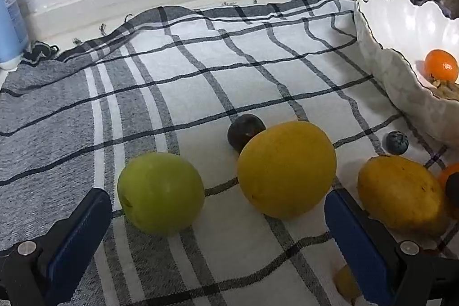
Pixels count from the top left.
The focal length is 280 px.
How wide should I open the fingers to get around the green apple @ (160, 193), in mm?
Around 48 millimeters.

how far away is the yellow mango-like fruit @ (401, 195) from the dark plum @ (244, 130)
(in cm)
Around 11.4 centimeters.

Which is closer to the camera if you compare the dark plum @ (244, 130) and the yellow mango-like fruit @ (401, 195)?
The yellow mango-like fruit.

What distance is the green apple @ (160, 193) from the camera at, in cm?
Around 13.2 centimeters.

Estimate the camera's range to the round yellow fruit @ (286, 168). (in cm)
Around 13.6 centimeters.

